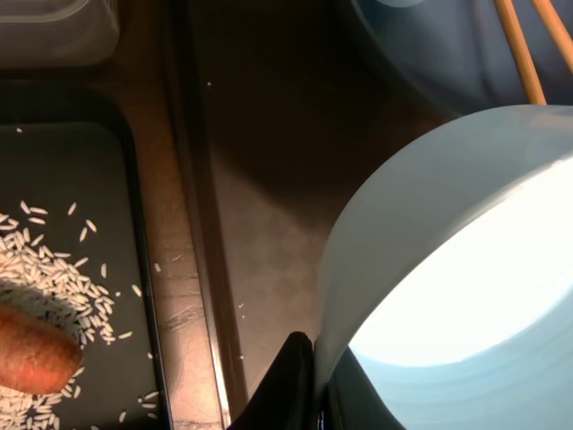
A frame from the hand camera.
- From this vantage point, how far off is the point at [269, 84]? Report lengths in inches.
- Roughly 8.1 inches from the viewpoint.
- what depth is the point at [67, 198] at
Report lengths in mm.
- I'd say 188 millimetres.
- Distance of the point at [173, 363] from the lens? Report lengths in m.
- Approximately 0.206 metres.
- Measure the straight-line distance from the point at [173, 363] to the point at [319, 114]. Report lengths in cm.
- Around 15.4 centimetres.
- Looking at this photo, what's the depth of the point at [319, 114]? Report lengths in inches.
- Somewhere near 8.4 inches.
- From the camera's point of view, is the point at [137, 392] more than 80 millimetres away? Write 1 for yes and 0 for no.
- 1
